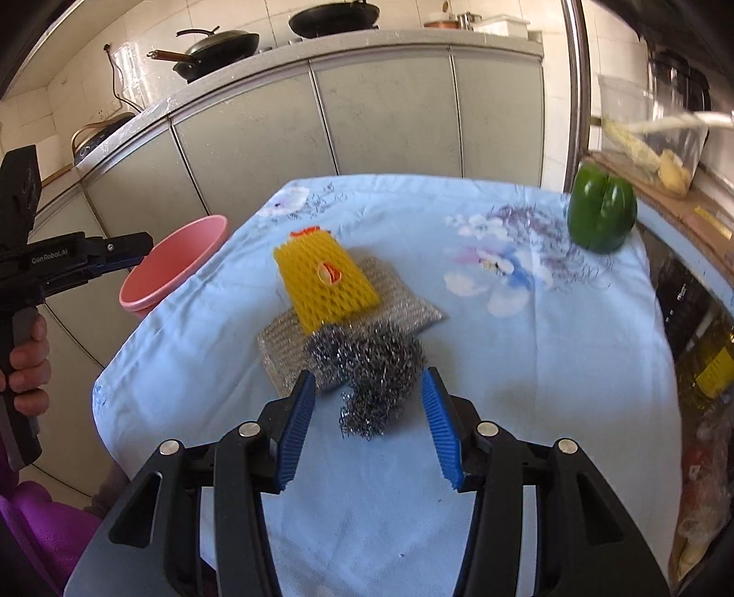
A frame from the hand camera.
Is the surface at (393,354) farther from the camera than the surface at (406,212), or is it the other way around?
The surface at (406,212)
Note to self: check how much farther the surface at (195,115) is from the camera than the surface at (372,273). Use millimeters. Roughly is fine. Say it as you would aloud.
Two hundred fifty-eight millimetres
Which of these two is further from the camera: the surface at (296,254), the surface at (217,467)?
The surface at (296,254)
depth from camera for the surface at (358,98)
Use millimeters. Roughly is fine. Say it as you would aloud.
Five hundred ninety-nine millimetres
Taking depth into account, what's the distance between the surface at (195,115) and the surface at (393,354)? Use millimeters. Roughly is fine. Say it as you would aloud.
Seven hundred seventy-four millimetres
